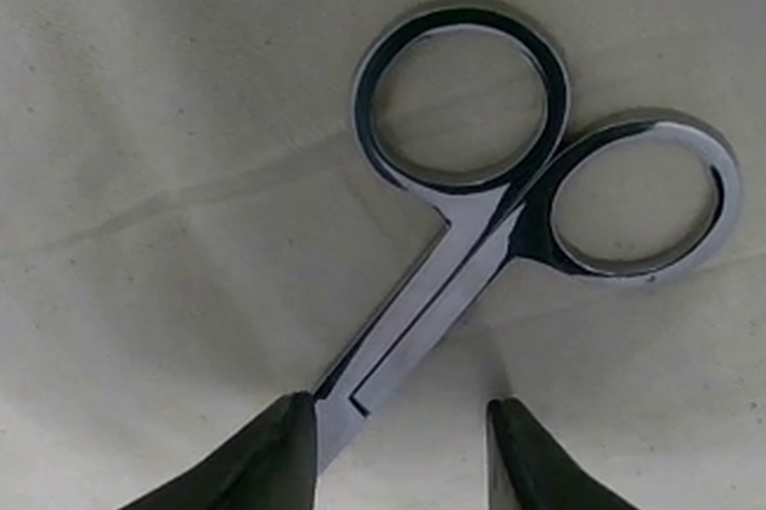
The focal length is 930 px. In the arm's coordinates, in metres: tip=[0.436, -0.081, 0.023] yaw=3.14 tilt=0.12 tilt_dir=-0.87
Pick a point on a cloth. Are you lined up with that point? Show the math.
Cloth: pixel (41, 1)
Spot straight below the gripper: (406, 397)
Offset right in the picture ≈ -0.042 m
Offset up in the picture ≈ 0.067 m
Picture right, in the arm's axes = (cos(yaw), sin(yaw)) = (cos(3.14), sin(3.14)) = (-1.000, 0.002)
Picture up, in the arm's axes = (-sin(yaw), cos(yaw)) = (-0.002, -1.000)
Move = offset right * picture right + offset up * picture up = -0.042 * (-1.000, 0.002) + 0.067 * (-0.002, -1.000) = (0.042, -0.067) m
Target = tip + move = (0.436, -0.081) + (0.042, -0.067) = (0.478, -0.148) m
Length of the move = sqrt(0.042^2 + (-0.067)^2) = 0.079 m
Lined up (within 0.02 m)? 0.079 >= 0.02, so no
